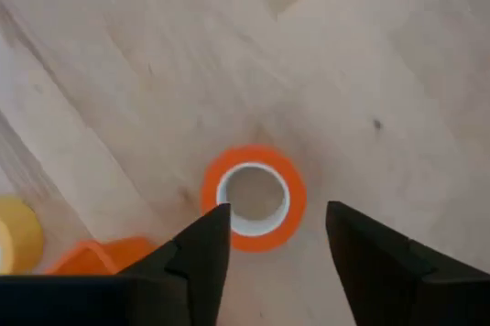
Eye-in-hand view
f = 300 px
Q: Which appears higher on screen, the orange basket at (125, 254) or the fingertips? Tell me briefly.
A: In the camera image, the fingertips appear higher than the orange basket at (125, 254).
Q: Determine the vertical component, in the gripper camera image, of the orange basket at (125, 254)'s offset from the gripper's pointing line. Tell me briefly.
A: You need 5 centimeters down.
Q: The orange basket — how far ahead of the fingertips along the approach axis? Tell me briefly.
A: 4 centimeters forward.
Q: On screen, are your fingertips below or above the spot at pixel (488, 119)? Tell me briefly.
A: The fingertips appear below the spot at pixel (488, 119) in the image.
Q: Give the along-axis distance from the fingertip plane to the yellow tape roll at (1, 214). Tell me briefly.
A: 7 centimeters forward.
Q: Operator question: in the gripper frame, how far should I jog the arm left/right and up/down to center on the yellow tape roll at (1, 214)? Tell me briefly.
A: You'd move 17 centimeters left and 4 centimeters down.
